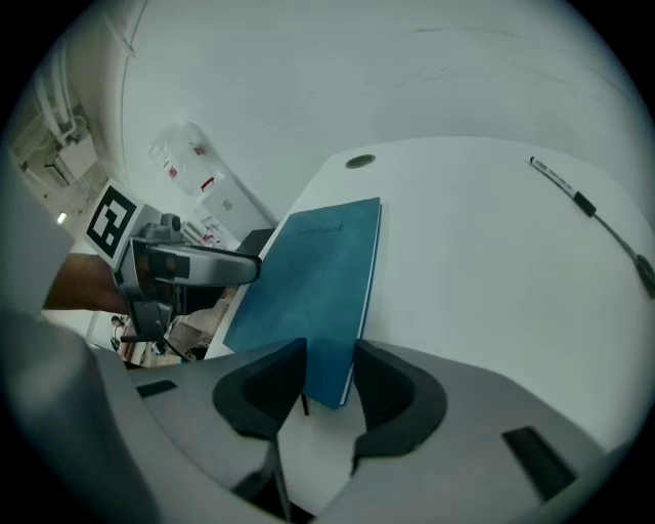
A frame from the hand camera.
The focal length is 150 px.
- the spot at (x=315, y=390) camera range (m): 0.091
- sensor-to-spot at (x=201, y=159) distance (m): 0.687
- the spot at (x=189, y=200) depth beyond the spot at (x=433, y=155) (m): 0.559
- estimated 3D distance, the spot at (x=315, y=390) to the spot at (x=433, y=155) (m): 0.383
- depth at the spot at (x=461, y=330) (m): 0.087
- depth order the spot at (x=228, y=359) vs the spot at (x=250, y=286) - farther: spot at (x=250, y=286)
